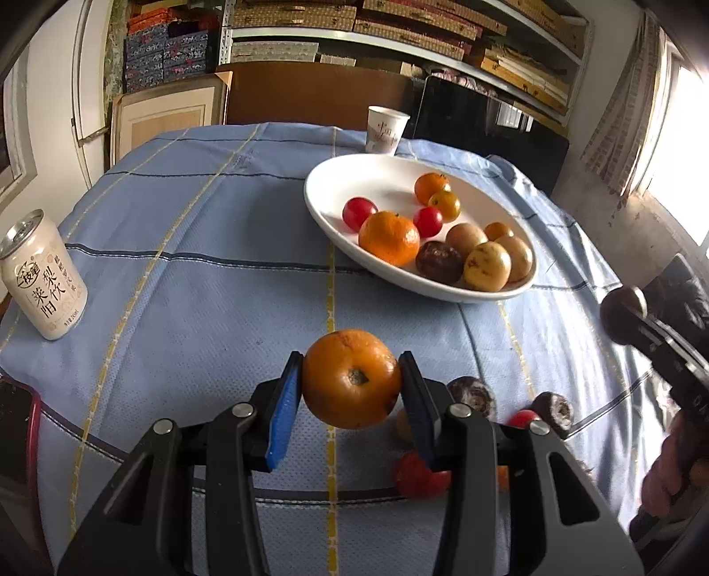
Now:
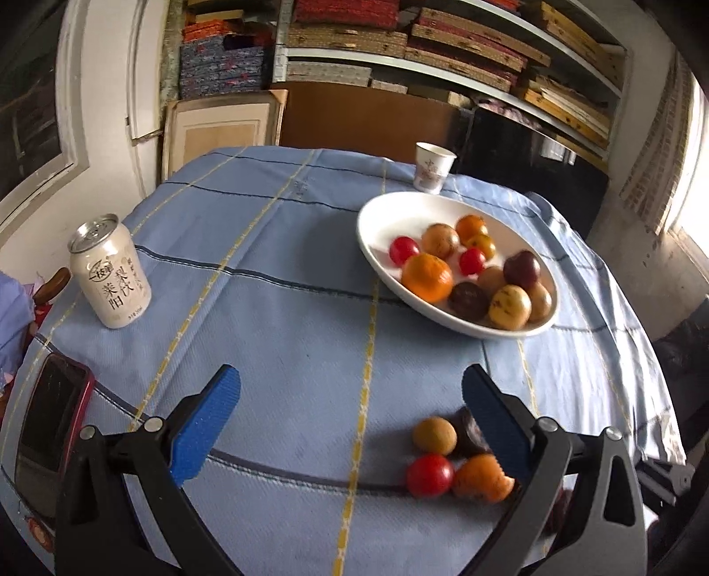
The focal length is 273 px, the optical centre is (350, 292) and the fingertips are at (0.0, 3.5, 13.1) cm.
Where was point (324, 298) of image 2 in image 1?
[273, 273]
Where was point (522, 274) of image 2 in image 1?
[496, 231]
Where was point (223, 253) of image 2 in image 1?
[161, 238]
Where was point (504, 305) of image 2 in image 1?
[481, 265]
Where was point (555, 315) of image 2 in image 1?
[536, 273]
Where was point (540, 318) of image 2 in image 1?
[522, 277]
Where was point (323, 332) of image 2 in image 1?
[273, 313]
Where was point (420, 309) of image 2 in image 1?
[385, 275]
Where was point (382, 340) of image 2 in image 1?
[344, 314]
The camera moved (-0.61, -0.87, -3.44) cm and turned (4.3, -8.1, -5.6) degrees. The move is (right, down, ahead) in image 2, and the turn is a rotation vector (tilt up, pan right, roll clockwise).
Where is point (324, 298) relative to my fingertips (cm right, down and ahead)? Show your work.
Same point in image 1: (273, 273)
Lens distortion: small
Without the rotation = (273, 273) rotated by (-4.3, 8.1, 5.6) degrees = (315, 288)
Disparity in y = 288 - 298 = -10 px
Pixels from centre = 288 - 292 = -4 px
Depth = (focal length · move down - pixels from centre · move ahead) / disparity = (273 · (-0.87) - (-4) · (-3.44)) / (-10) = (-237.51 - 13.76) / (-10) = -251.27 / (-10) = 25.1 cm
Right of the camera = (x - centre x) · depth / focal length = (324 - 350) · 25.1 / 273 = -2.4 cm
Down from the camera = (y - centre y) · depth / focal length = (298 - 292) · 25.1 / 273 = 0.6 cm
Offset = (right, down, depth) - fingertips = (-2.4, 0.6, 25.1) - (0.0, 3.5, 13.1) = (-2.4, -2.9, 12.0) cm
If I closed now, would that point be between the fingertips? no
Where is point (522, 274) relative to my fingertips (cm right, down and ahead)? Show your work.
Same point in image 1: (496, 231)
Lens distortion: too large to triangulate
Estimated depth ≈ 22.0 cm
Right of the camera ≈ 16.2 cm
Down from the camera ≈ -1.6 cm
Offset = (right, down, depth) - fingertips = (16.2, -1.6, 22.0) - (0.0, 3.5, 13.1) = (16.2, -5.1, 8.9) cm
If I closed now, would that point be between the fingertips? no
